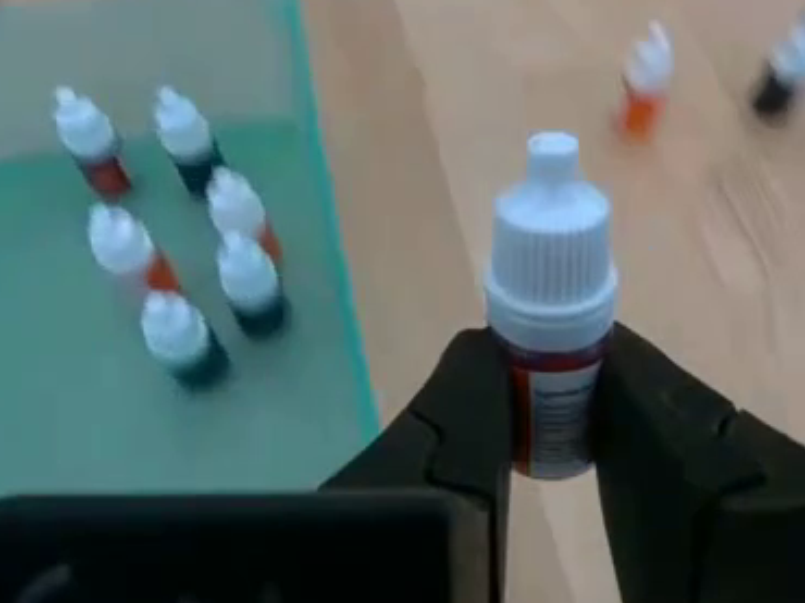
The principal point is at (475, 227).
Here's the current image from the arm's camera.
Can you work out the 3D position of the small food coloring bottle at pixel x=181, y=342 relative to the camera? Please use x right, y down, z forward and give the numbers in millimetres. (-93, 37, 219)
